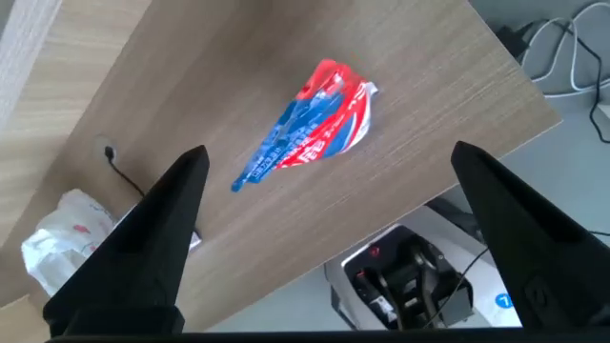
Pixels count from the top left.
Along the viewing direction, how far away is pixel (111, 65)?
20.0 inches

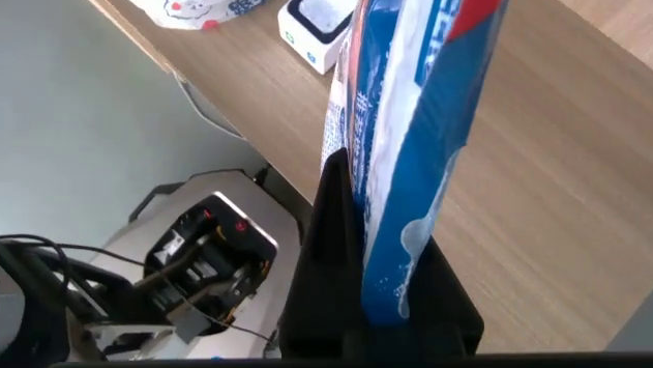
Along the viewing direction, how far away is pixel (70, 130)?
50.1 inches

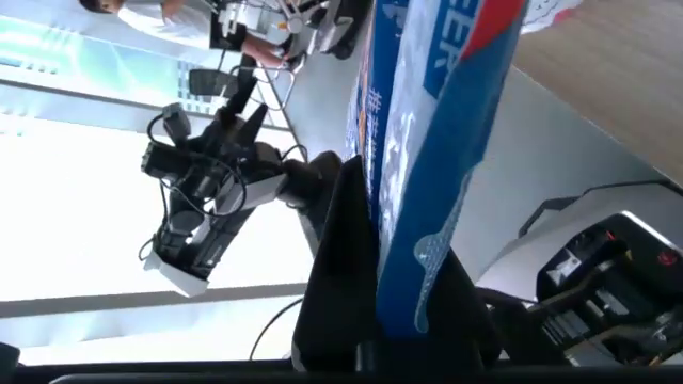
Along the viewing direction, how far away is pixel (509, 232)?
51.7 inches

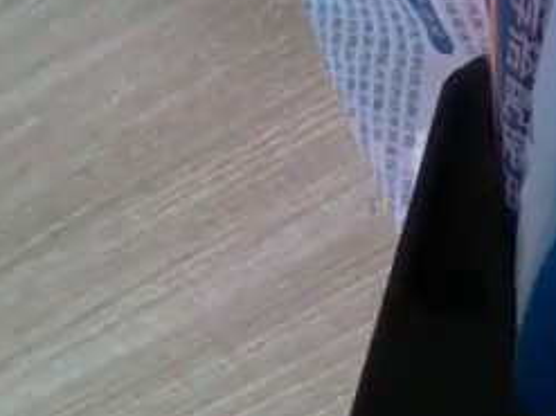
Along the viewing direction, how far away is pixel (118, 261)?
8.9 inches

